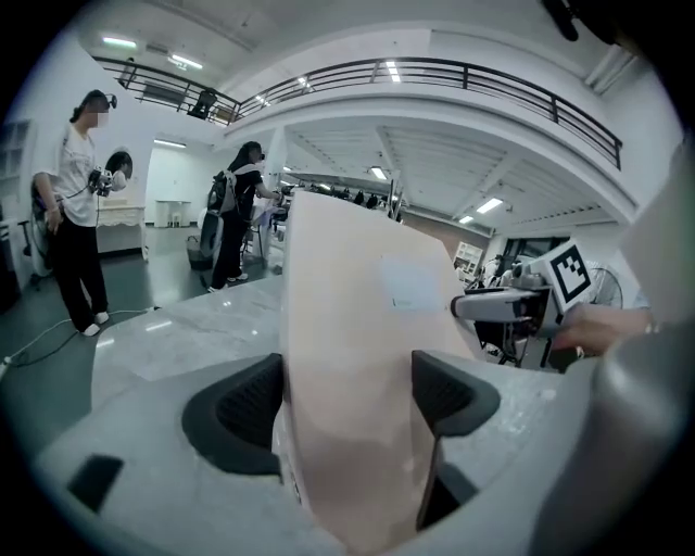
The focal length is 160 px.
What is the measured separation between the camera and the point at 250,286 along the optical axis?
0.45 m

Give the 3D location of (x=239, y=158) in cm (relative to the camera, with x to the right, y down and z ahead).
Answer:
(-108.4, -115.4, 127.6)

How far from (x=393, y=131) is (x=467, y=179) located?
1872mm

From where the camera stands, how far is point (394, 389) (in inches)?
2.97

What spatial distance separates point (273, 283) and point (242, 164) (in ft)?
5.10

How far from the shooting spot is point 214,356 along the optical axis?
204 mm

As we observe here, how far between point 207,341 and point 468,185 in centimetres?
443.2

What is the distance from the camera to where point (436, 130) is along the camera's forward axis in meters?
1.45

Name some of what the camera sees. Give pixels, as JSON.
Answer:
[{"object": "pink box", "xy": [358, 348]}]

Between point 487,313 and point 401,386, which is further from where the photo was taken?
point 487,313

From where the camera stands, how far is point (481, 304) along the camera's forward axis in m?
0.13

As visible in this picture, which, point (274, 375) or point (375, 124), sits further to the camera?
point (375, 124)

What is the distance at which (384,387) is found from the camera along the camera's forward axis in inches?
2.92

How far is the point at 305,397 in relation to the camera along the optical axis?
0.06 metres

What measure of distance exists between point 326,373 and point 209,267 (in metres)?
2.56

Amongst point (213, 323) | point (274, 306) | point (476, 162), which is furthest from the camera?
point (476, 162)

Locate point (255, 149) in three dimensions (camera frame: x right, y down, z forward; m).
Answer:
(-0.941, -1.271, 1.325)

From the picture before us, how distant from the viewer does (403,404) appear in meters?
0.07
